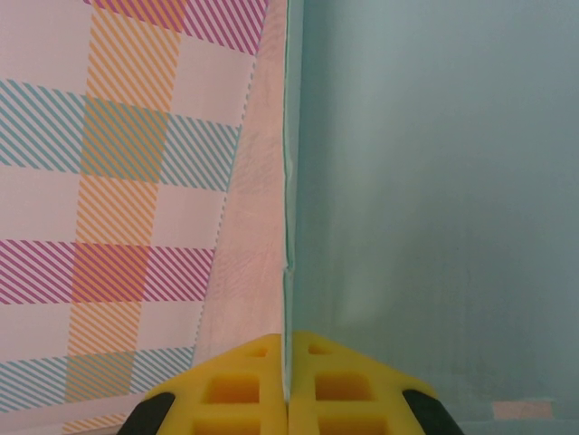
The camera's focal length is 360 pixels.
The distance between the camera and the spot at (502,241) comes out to 10.7 cm.
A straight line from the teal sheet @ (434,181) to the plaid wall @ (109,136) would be 38.5 cm long.
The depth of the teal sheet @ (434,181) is 11.6 cm.
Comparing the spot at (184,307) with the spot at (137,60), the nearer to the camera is the spot at (137,60).
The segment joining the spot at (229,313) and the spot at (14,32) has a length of 35.1 cm.
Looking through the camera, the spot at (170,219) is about 46.7 cm away.
